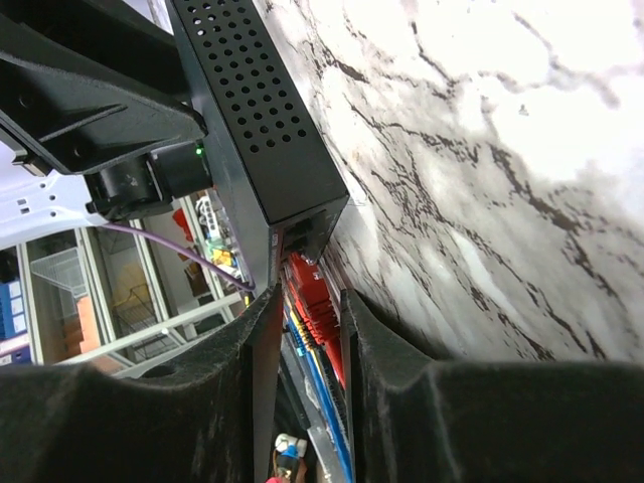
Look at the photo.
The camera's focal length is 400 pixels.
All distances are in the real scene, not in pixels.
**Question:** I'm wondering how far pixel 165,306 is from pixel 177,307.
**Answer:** About 9.7 centimeters apart.

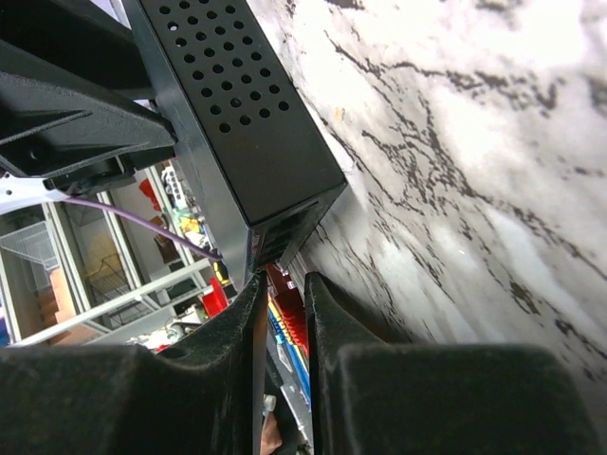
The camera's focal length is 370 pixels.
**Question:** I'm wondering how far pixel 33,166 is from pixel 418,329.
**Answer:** About 19.3 centimeters apart.

